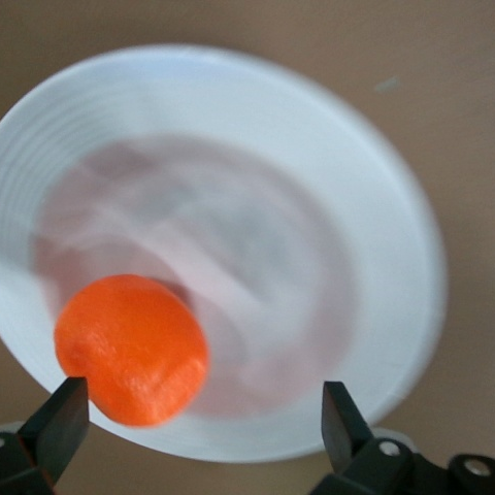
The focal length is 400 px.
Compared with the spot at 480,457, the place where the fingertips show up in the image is higher.
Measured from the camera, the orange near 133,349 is 0.17 m away.
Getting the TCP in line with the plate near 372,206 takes 0.07 m to the right and 0.08 m up.
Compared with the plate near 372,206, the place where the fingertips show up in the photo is lower.
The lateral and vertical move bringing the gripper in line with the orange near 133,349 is 0.03 m to the left and 0.02 m up.
